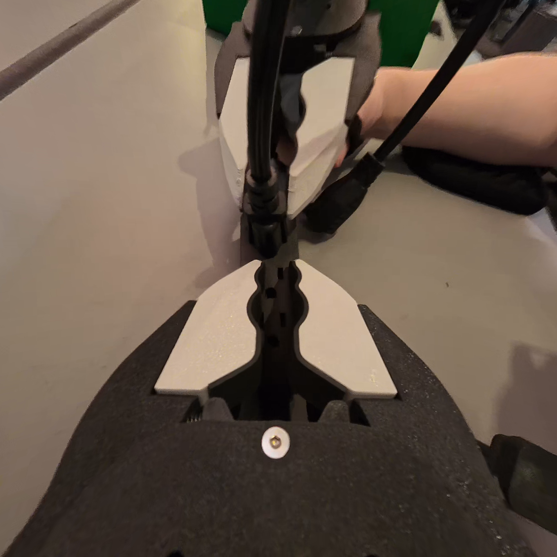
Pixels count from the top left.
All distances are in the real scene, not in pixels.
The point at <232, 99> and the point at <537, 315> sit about 31.2 centimetres from each other.
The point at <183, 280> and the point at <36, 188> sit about 13.0 centimetres from each other.
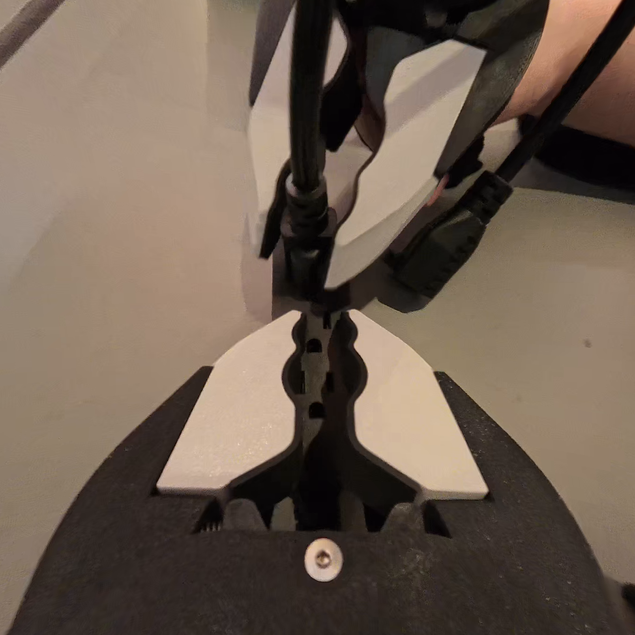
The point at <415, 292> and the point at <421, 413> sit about 11.7 centimetres from each other.
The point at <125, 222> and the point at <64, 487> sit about 14.3 centimetres from each other.
